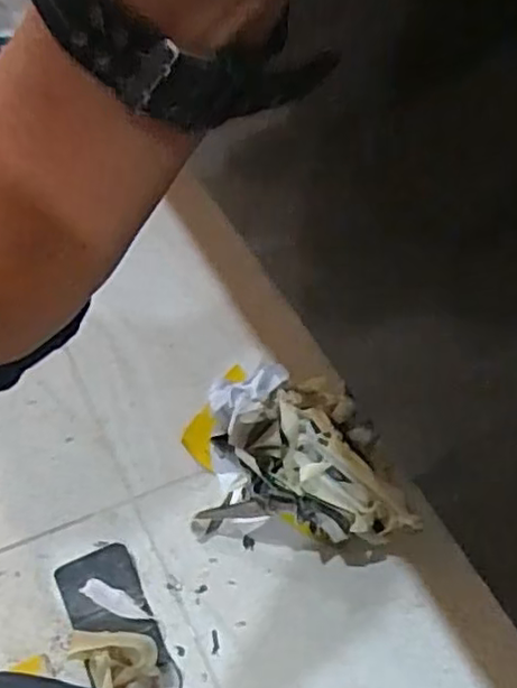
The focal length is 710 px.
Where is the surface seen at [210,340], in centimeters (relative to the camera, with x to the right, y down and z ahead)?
(-7.6, -0.5, 110.6)

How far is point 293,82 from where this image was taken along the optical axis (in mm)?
229

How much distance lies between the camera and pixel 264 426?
879 millimetres

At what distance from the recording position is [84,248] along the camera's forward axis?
23.4 centimetres

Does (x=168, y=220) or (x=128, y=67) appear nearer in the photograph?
(x=128, y=67)

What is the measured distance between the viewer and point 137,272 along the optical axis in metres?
1.160

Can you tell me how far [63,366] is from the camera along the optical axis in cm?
103.5

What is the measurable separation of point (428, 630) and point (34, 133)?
804mm

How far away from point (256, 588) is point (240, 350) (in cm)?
36.9

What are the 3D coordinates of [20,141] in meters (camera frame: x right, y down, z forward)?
(-0.071, -0.060, 0.210)

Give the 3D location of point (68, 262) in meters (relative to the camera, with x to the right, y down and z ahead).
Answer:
(-0.064, -0.027, 0.238)

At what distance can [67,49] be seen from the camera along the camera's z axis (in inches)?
7.26

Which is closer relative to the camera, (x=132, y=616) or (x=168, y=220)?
(x=132, y=616)

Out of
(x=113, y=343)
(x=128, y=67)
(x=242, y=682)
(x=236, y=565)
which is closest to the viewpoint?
(x=128, y=67)

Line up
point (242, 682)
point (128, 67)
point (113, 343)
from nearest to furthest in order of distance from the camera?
point (128, 67)
point (242, 682)
point (113, 343)

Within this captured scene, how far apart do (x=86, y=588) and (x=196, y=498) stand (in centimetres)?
18.6

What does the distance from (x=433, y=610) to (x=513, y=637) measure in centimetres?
9.1

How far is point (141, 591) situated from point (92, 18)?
77.6 cm

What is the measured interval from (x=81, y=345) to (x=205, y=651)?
500 millimetres

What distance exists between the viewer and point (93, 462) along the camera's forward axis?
3.144ft

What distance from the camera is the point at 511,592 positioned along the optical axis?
0.247m

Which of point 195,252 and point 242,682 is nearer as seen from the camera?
point 242,682

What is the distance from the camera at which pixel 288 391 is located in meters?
0.937
